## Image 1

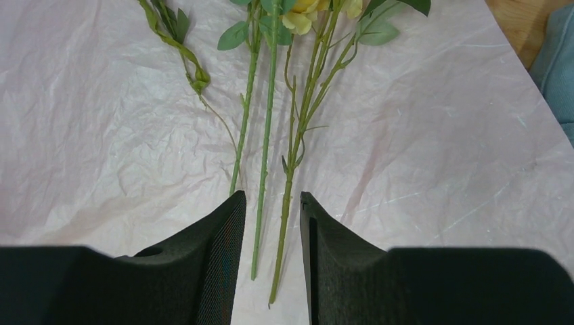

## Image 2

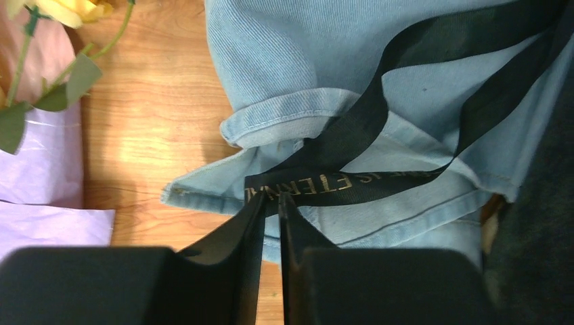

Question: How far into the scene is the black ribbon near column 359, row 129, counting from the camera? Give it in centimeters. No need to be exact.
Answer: ~14 centimetres.

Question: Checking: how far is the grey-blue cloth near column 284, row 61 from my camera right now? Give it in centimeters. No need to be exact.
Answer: ~13 centimetres.

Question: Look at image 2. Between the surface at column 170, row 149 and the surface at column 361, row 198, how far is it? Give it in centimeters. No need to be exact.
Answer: ~15 centimetres.

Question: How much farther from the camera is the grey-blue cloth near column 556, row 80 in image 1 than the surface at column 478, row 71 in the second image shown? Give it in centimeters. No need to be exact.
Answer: 7 centimetres.

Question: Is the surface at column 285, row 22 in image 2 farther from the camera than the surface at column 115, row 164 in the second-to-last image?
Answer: No.

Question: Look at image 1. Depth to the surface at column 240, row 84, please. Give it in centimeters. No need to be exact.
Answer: ~29 centimetres.

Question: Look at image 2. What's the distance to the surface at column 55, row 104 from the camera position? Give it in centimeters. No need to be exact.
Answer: ~16 centimetres.

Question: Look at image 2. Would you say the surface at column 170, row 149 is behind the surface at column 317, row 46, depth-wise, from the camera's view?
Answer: Yes.

